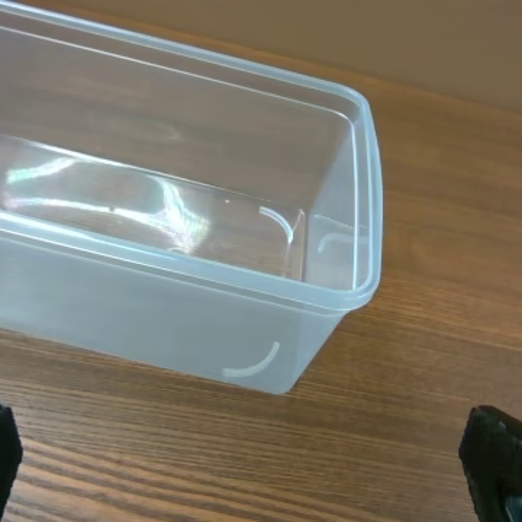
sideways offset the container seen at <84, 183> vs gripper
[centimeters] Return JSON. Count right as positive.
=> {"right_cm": -11.5}
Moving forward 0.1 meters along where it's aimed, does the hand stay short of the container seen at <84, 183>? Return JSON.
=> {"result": true}
